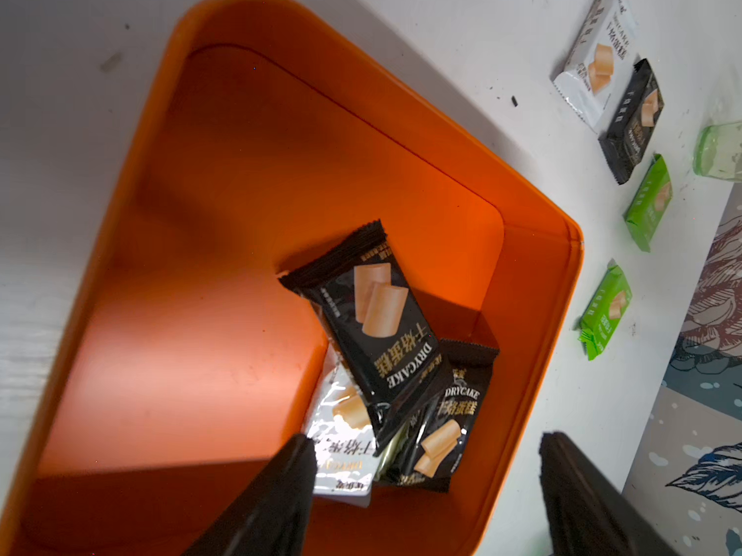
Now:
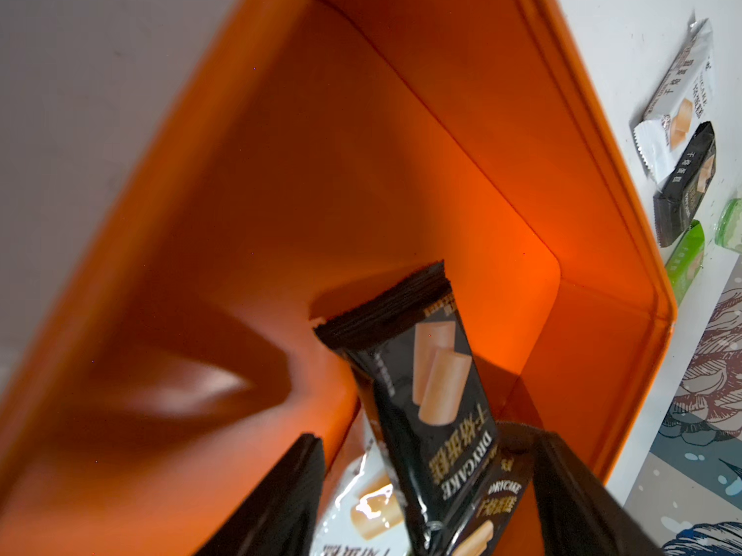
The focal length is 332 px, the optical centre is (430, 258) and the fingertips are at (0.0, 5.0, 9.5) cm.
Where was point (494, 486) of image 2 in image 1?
[449, 390]
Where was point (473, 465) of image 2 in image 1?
[415, 366]
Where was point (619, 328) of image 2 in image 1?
[547, 255]
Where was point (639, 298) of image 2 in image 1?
[556, 227]
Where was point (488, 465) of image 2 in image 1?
[434, 369]
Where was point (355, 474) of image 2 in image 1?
[331, 383]
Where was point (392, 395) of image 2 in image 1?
[338, 316]
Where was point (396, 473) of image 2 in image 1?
[350, 371]
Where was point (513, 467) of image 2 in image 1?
[466, 376]
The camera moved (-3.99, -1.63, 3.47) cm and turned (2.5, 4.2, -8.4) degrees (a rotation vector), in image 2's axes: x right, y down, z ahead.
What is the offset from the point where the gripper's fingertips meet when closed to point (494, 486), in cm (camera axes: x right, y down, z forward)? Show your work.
Match in image 1: (449, 390)
Lens distortion: small
Without the rotation = (449, 390) rotated by (-2.5, -4.2, 8.4) degrees = (404, 407)
Parallax in x = 404 − 494 = -90 px
Pixels from centre = 404 − 430 = -26 px
Depth = (focal length × move right − pixels from centre × move ahead) / parallax = (332 × (-3.99) − (-26) × 3.47) / (-90) = (-1324.68 − (-90.22)) / (-90) = -1234.46 / (-90) = 13.7 cm
Right of the camera ≈ 2.6 cm
Down from the camera ≈ 8.8 cm
From the fingertips = (right, down, depth) − fingertips = (2.6, 8.8, 13.7) − (0.0, 5.0, 9.5) = (2.6, 3.8, 4.2) cm
Between the fingers? no
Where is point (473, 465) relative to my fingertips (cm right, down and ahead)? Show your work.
Match in image 1: (415, 366)
Lens distortion: small
Without the rotation = (415, 366) rotated by (-2.5, -4.2, 8.4) degrees = (373, 378)
Parallax in x = 373 − 473 = -100 px
Pixels from centre = 373 − 430 = -57 px
Depth = (focal length × move right − pixels from centre × move ahead) / parallax = (332 × (-3.99) − (-57) × 3.47) / (-100) = (-1324.68 − (-197.79)) / (-100) = -1126.89 / (-100) = 11.3 cm
Right of the camera ≈ 1.5 cm
Down from the camera ≈ 6.7 cm
From the fingertips = (right, down, depth) − fingertips = (1.5, 6.7, 11.3) − (0.0, 5.0, 9.5) = (1.5, 1.7, 1.8) cm
Between the fingers? no
